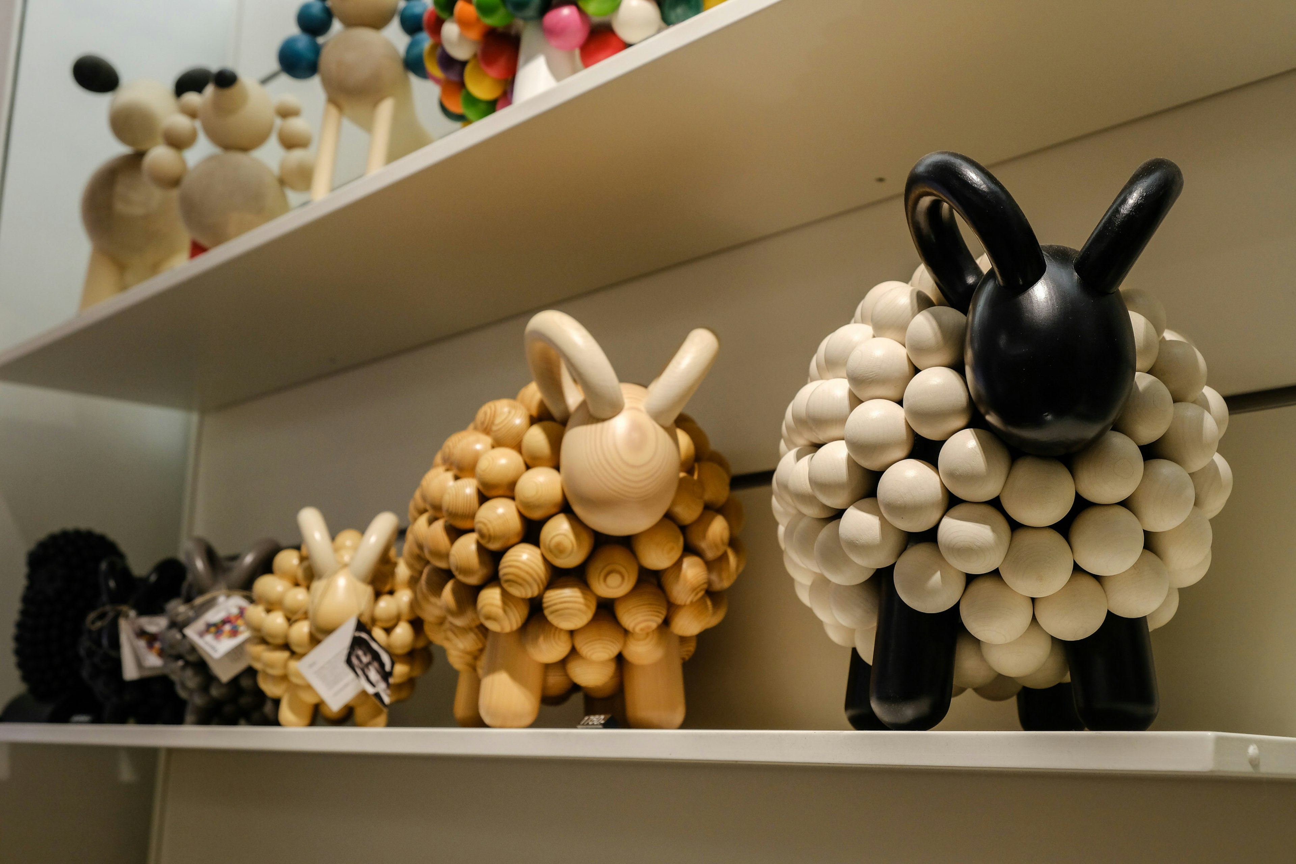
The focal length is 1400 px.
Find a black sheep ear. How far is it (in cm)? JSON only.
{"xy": [1129, 224], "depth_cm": 49.9}
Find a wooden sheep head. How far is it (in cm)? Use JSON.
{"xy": [1037, 301], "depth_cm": 50.8}
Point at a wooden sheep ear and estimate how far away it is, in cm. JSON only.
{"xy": [577, 358], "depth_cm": 65.0}
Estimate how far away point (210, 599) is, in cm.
87.6
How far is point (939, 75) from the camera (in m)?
0.658
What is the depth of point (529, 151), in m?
0.740
